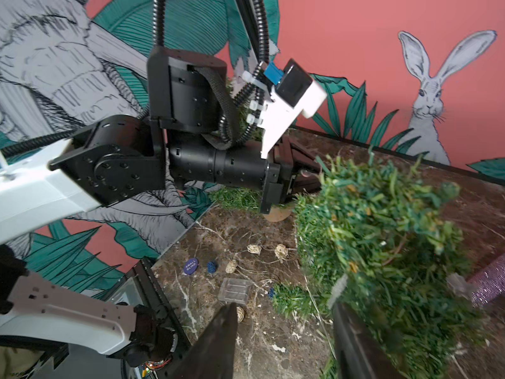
Operator: Compute the distance between the fingertips and the glittery purple microphone @ (479, 292).
A: 21 cm B: 30 cm C: 66 cm D: 45 cm
Robot: D
